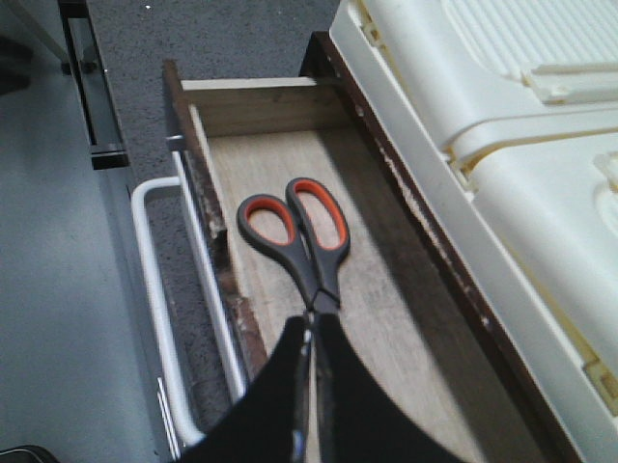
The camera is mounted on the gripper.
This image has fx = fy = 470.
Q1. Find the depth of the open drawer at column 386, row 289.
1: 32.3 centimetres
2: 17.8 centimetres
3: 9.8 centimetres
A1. 1

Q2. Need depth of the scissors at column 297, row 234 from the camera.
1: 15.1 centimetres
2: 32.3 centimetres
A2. 2

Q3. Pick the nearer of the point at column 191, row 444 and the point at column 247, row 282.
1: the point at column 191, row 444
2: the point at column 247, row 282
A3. 1

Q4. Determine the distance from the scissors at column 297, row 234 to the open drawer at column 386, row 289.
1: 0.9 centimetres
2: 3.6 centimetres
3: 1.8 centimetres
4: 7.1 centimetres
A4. 4

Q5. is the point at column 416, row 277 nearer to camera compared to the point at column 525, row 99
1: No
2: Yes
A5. 1

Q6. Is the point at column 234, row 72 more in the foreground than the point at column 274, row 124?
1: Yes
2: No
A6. 2

